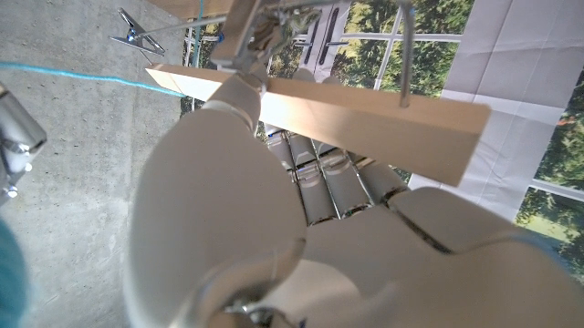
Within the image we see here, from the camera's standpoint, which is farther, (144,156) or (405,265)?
(144,156)

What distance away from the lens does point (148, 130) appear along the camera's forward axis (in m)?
0.945

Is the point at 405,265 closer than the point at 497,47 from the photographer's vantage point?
Yes

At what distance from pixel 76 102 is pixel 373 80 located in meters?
1.007

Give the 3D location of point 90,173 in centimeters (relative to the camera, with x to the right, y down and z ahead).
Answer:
(-80.9, 1.6, 83.5)

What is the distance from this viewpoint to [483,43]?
0.349 meters

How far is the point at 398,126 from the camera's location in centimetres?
8.1

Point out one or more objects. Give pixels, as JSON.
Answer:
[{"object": "pale wooden slat", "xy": [365, 113]}]

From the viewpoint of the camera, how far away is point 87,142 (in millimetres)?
798

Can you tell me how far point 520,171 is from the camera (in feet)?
1.052

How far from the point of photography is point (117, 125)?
2.798 feet

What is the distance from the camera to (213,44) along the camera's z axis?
2.601ft

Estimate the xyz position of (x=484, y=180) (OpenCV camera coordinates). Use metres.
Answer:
(0.334, 0.018, 0.343)

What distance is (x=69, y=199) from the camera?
810 mm

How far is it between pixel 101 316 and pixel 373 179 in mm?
1536

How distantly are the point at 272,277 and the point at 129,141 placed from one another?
1.112 m

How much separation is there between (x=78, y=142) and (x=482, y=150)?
1215mm

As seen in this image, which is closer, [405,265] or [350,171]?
[405,265]
